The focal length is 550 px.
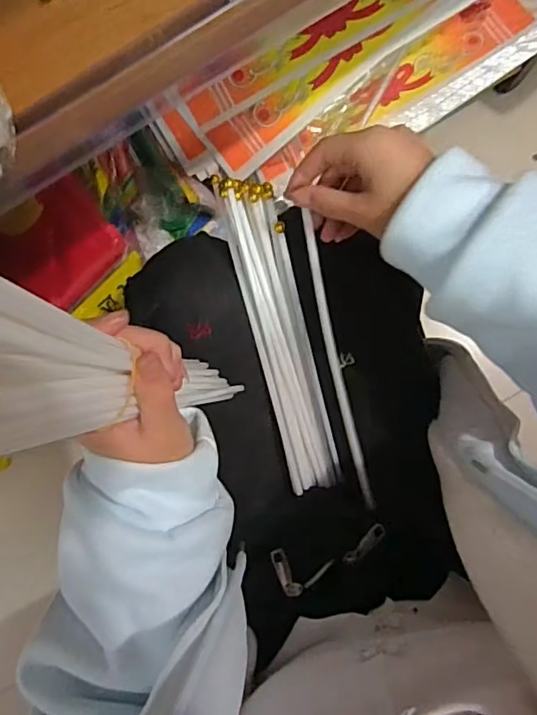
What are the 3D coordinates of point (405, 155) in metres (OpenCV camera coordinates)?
(0.084, -0.123, 0.336)

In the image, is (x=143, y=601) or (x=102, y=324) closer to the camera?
(x=102, y=324)

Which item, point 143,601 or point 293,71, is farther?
point 293,71

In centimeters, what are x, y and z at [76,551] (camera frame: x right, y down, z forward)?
(-11.6, 11.7, 33.1)

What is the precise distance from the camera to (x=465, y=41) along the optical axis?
2.156 feet

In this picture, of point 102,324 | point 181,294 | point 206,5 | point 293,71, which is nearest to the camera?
point 102,324

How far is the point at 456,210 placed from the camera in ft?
1.018

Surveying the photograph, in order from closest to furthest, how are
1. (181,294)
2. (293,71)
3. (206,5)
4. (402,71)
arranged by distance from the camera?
(206,5), (181,294), (293,71), (402,71)

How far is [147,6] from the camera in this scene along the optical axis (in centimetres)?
35.8

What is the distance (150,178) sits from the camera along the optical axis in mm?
639

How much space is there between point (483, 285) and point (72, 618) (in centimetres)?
31.5

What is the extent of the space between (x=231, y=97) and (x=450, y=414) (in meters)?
0.416

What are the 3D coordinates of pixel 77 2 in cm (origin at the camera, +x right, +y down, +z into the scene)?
(-12.4, -23.2, 35.9)

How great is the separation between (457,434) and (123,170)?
1.572 feet

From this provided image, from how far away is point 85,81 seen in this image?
1.167 ft

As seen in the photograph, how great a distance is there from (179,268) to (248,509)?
223mm

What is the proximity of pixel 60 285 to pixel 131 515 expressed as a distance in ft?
1.356

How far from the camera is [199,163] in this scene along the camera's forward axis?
630mm

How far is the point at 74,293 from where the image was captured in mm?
643

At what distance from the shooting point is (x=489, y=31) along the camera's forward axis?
2.135 ft

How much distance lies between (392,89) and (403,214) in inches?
17.21

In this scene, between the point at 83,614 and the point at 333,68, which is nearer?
the point at 83,614

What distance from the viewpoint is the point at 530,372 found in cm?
33.5
